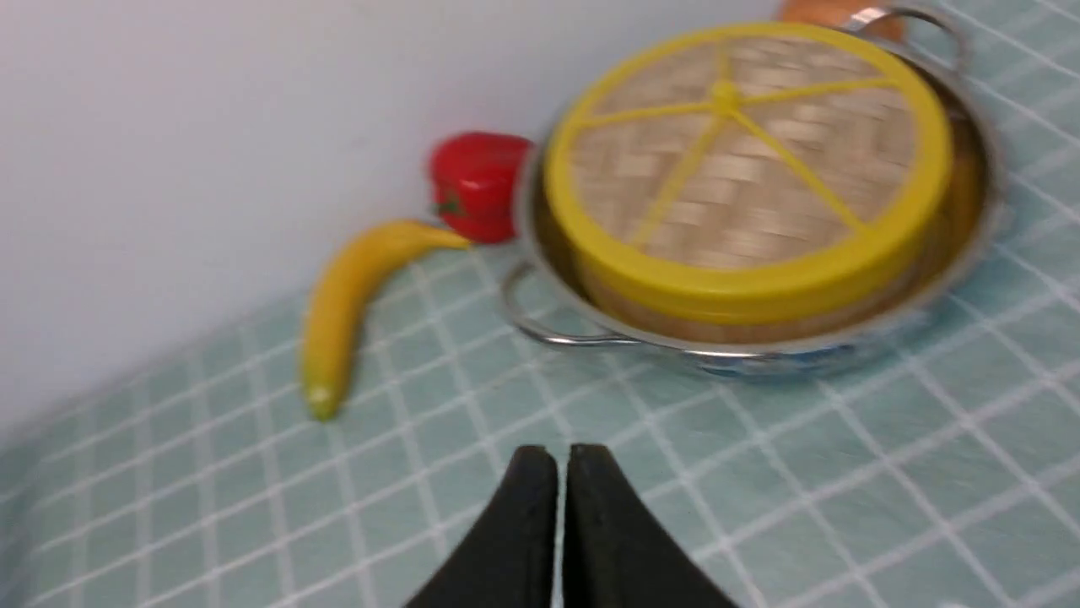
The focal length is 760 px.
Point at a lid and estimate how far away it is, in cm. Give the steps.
Position in the image: (747, 153)
Edge pixels: (551, 198), (950, 148)
Apparent size = √((950 − 551)² + (198 − 148)²) = 402 px
Physical size ≈ 20.4 cm
Distance from the camera = focal length × physical size ÷ apparent size = 760 × 20.4 ÷ 402 = 38.6 cm
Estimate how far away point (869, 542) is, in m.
0.36
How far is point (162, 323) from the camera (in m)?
0.58
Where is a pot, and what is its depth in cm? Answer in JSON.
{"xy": [823, 353], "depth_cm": 37.6}
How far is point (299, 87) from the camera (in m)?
0.50
